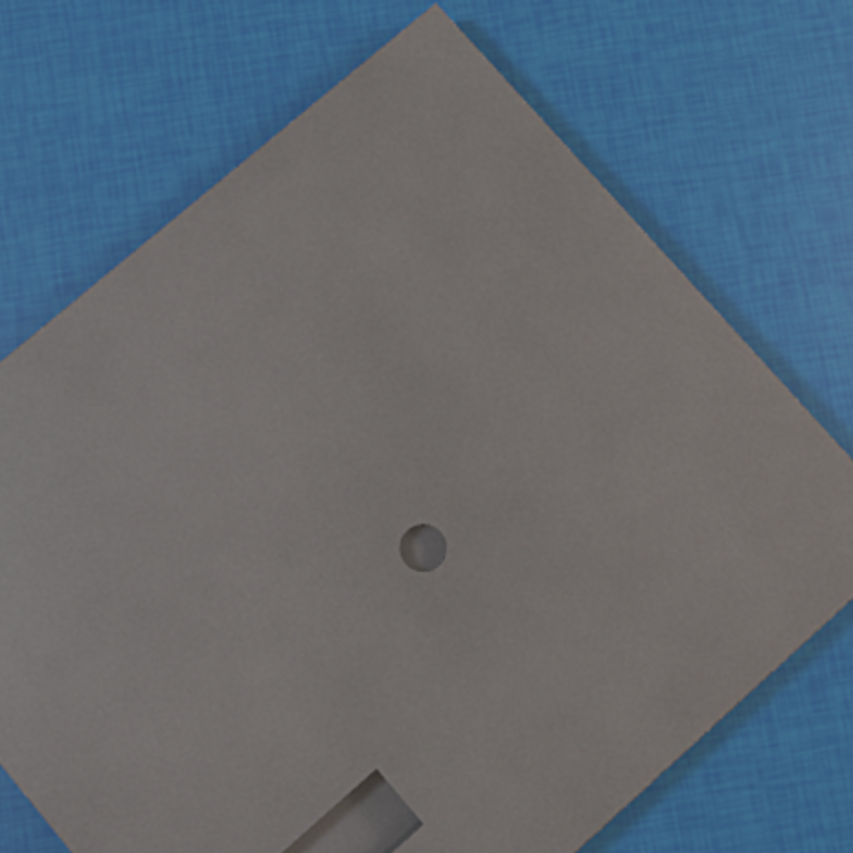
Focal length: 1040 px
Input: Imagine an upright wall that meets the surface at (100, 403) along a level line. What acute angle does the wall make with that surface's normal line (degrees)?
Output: 0
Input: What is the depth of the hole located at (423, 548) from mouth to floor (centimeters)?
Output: 0.3
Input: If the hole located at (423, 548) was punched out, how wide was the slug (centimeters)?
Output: 1.2
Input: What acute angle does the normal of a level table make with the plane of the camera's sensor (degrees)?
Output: 82
